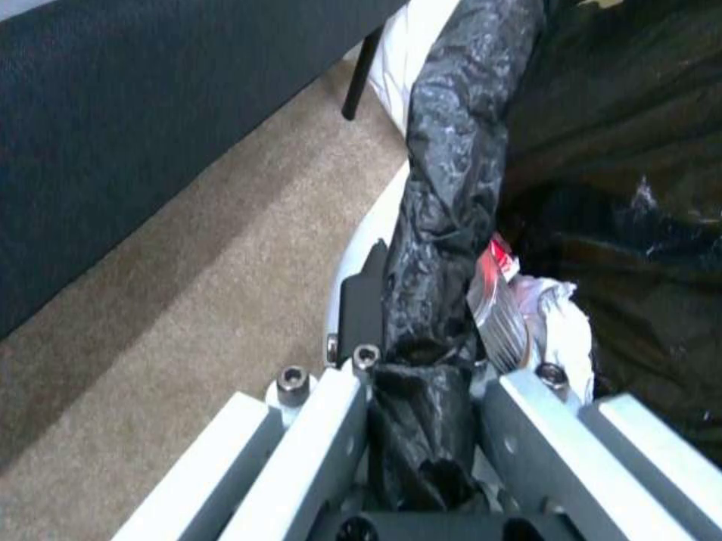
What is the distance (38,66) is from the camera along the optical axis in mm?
176

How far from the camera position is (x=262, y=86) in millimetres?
344

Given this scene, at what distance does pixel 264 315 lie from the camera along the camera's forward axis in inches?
20.72

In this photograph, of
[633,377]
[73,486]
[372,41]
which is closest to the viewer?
[633,377]

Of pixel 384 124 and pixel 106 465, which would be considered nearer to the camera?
pixel 106 465

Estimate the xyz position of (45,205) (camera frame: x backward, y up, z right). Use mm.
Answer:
(-220, 29, -187)

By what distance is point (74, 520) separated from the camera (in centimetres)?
38.6

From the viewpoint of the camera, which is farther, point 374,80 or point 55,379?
point 374,80

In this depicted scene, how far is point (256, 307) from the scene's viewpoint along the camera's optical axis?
52.6 cm

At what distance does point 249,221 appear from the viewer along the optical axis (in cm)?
56.8

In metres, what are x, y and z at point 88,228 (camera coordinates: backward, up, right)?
(-0.258, 0.022, -0.190)

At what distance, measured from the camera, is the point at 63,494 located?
1.282 ft

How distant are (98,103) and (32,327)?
0.344 metres

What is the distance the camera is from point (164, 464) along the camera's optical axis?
1.410 ft

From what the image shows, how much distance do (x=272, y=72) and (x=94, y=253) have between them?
0.611 ft

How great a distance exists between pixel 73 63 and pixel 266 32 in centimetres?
15.0

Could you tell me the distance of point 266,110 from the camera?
376 mm

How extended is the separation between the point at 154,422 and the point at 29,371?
141mm

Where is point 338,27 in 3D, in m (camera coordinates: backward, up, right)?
(-0.403, 0.198, -0.024)

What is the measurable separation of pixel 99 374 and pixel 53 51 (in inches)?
13.85

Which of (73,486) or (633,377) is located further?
(73,486)

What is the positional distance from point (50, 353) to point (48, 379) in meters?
0.023

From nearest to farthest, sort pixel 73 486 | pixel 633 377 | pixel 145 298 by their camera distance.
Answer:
pixel 633 377 < pixel 73 486 < pixel 145 298
